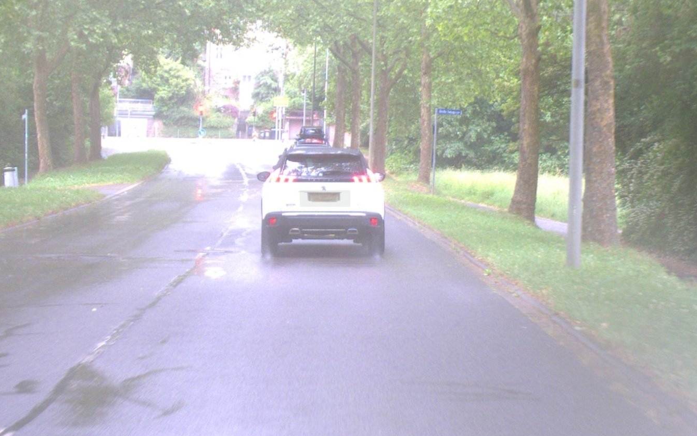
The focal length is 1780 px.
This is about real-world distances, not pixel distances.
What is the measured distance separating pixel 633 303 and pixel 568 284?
2.02 meters

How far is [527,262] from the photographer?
68.8 ft

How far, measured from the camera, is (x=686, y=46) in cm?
3987

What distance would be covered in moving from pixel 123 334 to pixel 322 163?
1064 cm

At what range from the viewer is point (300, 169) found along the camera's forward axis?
24457mm

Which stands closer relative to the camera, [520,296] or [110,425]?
[110,425]

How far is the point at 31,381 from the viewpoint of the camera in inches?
447

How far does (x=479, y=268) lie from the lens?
2195cm

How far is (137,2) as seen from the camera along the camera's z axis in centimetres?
7034

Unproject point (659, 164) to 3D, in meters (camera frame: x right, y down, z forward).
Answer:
(8.07, -1.38, 46.15)

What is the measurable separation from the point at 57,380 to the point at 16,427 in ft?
6.15

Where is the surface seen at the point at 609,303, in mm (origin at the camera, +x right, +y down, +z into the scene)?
(2352, 765, 16065)

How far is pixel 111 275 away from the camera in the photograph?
20.2 m

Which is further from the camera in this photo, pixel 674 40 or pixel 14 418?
pixel 674 40

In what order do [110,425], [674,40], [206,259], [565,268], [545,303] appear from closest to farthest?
[110,425]
[545,303]
[565,268]
[206,259]
[674,40]

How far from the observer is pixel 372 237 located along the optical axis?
24.7m

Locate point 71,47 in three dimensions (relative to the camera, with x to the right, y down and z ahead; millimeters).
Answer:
(-12325, -7526, 79311)

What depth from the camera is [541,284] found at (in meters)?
18.8

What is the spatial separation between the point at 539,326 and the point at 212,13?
5704 cm

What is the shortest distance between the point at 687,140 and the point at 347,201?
2236cm

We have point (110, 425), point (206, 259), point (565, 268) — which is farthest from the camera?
point (206, 259)

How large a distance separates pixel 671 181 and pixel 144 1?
31.1 meters

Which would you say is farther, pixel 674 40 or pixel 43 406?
pixel 674 40
